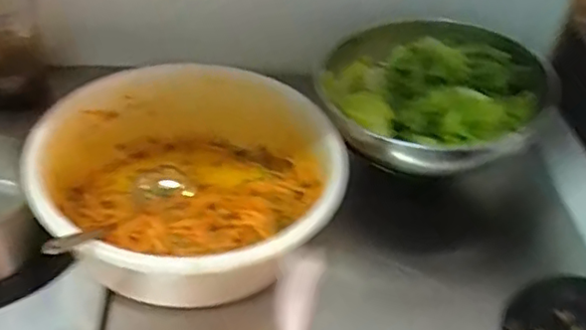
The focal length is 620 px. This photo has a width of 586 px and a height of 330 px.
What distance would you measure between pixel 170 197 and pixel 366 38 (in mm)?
381

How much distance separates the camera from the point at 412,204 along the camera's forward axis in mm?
1001

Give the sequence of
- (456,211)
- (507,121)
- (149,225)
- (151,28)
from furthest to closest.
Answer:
(151,28)
(456,211)
(507,121)
(149,225)

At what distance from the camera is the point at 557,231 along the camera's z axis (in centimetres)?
93.1

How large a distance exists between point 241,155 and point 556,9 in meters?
0.523

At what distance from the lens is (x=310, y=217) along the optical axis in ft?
2.149

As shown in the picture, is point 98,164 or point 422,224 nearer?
point 98,164

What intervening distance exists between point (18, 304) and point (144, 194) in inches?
7.78

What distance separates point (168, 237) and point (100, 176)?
22.4cm

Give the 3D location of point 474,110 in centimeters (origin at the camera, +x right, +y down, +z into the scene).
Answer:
(22.6, -6.8, 77.1)

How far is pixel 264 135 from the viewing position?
975mm

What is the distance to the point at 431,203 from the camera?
0.995m

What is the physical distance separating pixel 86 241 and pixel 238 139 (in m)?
0.392

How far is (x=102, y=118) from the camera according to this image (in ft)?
2.755

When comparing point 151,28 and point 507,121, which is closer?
point 507,121

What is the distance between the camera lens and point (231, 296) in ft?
2.292

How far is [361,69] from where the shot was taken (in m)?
0.942

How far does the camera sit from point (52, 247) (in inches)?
21.77

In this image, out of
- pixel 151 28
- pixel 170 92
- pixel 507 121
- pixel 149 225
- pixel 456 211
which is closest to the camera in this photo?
pixel 149 225

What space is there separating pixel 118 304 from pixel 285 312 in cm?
38.9

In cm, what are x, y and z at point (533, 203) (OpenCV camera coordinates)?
(37.3, 5.9, 95.3)

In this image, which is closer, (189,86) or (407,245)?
(189,86)

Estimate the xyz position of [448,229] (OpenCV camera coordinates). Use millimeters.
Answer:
(250, 103, 993)
